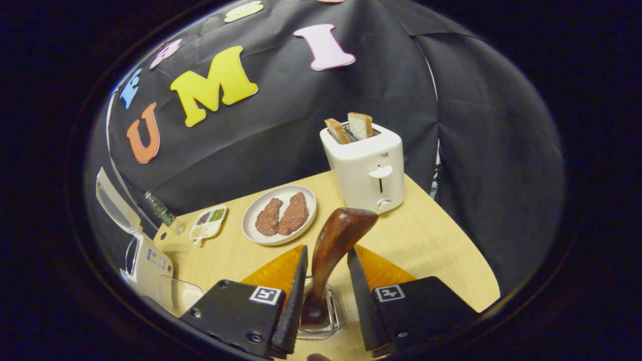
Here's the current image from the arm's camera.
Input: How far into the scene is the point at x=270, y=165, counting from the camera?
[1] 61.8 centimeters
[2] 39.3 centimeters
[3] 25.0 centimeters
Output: 1
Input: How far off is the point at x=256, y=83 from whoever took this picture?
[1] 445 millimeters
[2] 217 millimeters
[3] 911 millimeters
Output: 1
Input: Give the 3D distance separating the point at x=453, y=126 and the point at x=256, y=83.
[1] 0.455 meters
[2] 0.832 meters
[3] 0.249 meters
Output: 2
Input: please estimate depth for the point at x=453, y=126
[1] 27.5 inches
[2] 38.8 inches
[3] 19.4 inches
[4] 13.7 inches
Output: 3
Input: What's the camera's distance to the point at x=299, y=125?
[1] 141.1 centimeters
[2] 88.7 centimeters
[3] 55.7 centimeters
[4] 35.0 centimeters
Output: 3
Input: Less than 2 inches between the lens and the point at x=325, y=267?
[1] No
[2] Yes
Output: 1
